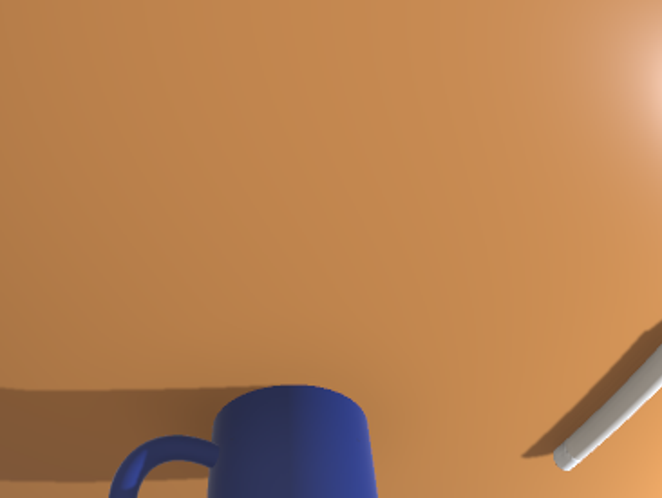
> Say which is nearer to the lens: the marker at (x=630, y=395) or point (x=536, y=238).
point (x=536, y=238)
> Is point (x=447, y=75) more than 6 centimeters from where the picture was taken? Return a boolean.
true
